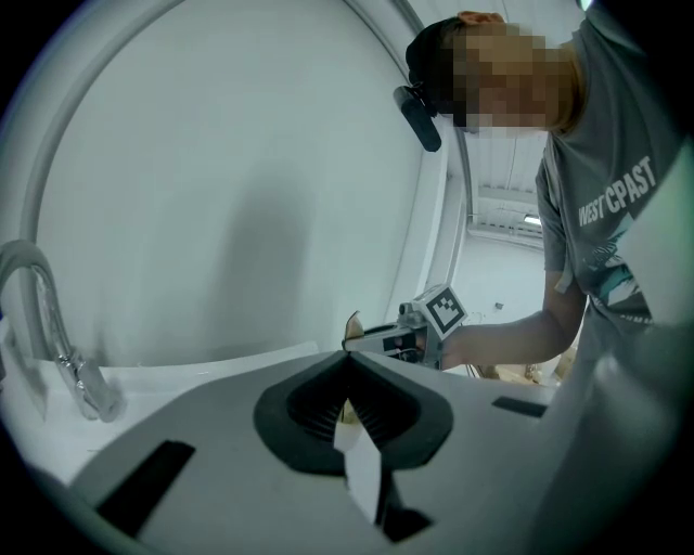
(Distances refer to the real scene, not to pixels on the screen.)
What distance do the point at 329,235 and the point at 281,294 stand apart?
25.7 centimetres

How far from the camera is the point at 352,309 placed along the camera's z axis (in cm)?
79.7

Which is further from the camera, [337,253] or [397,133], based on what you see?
[397,133]

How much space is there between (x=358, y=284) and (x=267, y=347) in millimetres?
480

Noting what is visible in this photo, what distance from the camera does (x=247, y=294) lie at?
0.39m

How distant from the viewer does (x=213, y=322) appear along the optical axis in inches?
13.06

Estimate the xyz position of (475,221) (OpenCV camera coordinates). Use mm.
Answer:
(2820, -1232, 2980)

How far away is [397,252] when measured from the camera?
41.18 inches

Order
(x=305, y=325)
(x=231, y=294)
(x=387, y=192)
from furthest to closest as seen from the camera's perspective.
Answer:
(x=387, y=192) > (x=305, y=325) > (x=231, y=294)

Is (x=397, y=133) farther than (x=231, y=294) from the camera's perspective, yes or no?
Yes

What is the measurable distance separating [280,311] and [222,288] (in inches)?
7.43

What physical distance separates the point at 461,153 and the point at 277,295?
226.7 centimetres

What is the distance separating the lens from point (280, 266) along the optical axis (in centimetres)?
44.9

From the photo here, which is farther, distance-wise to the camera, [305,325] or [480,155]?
[480,155]

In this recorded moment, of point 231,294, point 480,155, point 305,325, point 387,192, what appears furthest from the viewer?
point 480,155

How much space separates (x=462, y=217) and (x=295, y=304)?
2997mm

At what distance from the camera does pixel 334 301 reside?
2.217 feet

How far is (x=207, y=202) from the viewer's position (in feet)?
0.87

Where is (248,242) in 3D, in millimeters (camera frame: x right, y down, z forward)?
(-244, -86, 363)

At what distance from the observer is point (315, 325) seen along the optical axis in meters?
0.62

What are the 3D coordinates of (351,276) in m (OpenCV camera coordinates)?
(0.018, -0.001, 0.727)

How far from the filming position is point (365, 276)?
2.695 feet

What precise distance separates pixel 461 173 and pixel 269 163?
7.753 ft
